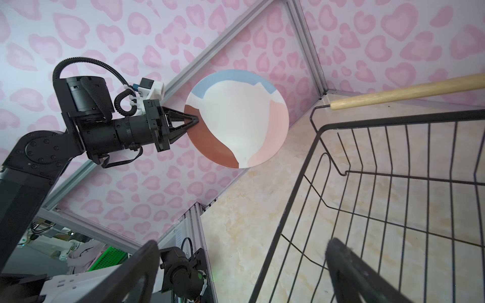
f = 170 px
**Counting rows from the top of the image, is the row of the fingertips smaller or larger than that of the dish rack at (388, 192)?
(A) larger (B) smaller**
A

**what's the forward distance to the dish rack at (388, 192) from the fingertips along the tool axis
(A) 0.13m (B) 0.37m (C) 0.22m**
C

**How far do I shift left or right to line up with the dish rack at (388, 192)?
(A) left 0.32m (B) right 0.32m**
B

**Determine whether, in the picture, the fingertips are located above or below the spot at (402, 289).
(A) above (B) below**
A

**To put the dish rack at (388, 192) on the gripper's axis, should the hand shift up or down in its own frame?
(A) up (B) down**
B

